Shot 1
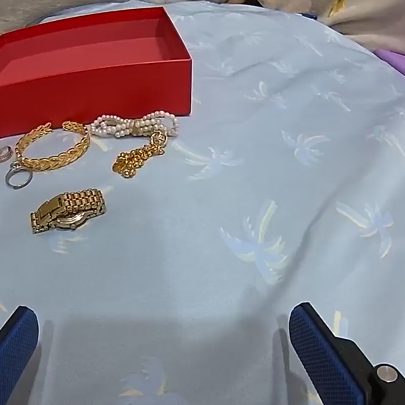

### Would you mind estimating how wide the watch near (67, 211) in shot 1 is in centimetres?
2.1 cm

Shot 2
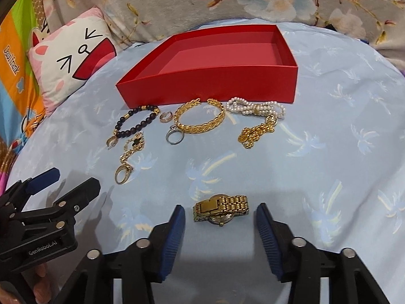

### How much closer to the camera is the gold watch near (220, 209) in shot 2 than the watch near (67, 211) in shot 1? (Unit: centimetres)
4.6 cm

